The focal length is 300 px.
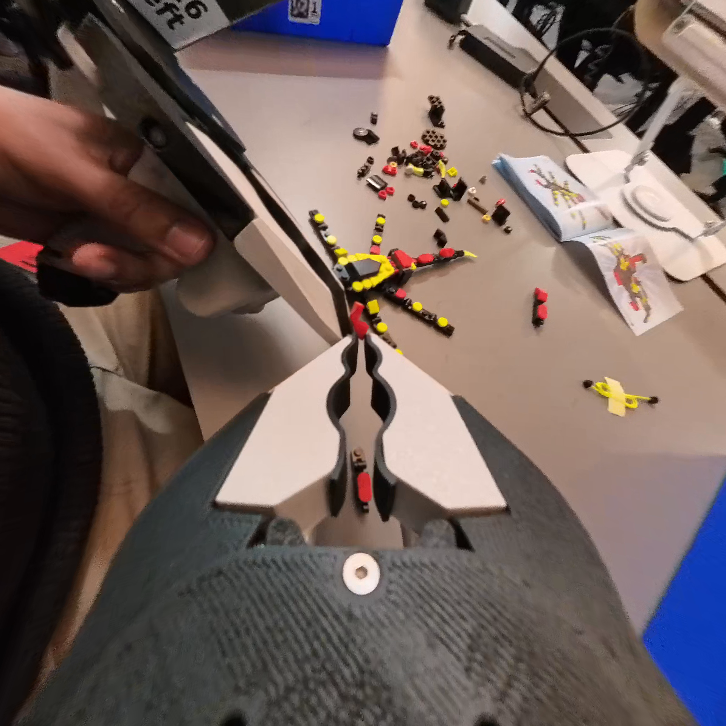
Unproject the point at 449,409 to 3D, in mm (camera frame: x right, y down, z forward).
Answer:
(25, 14, 89)

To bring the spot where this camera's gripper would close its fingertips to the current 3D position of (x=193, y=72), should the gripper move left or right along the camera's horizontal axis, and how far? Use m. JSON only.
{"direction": "left", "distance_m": 0.173}

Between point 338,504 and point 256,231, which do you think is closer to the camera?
point 338,504

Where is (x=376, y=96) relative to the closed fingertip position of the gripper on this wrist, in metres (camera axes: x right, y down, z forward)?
(0.016, -0.315, 0.224)

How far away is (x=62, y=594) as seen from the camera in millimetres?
167

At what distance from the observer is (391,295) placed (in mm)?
246

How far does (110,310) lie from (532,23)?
2753mm

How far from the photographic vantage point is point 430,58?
1.499 feet

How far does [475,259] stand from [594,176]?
29.1 centimetres

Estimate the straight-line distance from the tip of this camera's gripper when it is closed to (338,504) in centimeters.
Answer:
9.1

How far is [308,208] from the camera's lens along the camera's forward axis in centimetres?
27.2

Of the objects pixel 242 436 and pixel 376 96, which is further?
pixel 376 96

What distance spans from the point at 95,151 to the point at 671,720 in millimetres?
206

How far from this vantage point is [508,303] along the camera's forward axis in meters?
0.284

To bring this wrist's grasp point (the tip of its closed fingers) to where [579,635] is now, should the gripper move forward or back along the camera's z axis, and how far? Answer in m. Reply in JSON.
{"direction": "back", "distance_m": 0.109}

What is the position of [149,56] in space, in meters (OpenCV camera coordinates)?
(-0.075, -0.107, 0.107)

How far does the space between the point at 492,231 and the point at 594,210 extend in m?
0.154

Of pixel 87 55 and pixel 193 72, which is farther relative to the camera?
pixel 193 72

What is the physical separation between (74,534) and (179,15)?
269 mm

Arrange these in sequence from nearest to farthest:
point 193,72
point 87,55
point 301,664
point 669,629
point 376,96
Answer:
point 301,664
point 87,55
point 669,629
point 193,72
point 376,96

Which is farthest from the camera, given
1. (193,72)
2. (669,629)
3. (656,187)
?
(656,187)

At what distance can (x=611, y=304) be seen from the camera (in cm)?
32.0

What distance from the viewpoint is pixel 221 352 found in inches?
7.86

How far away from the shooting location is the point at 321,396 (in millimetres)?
93

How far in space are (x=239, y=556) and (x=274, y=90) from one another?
1.431 feet

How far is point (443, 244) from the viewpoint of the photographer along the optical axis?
0.288 meters

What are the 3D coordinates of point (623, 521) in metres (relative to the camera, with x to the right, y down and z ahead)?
(0.187, 0.114, 0.219)
